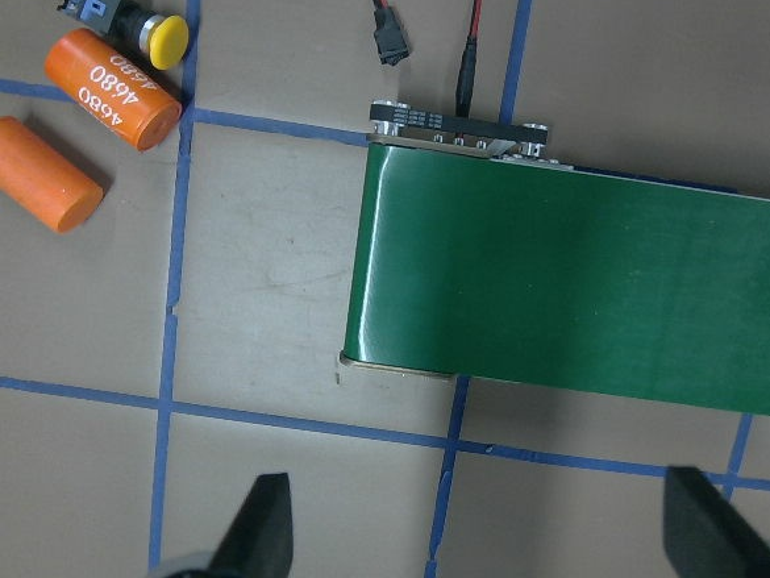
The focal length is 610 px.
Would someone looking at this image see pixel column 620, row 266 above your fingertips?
yes

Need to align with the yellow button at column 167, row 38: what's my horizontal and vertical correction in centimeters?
left: 19.2, then up: 18.2

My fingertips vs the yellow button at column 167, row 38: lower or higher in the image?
lower

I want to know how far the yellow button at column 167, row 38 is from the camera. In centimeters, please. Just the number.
42.1

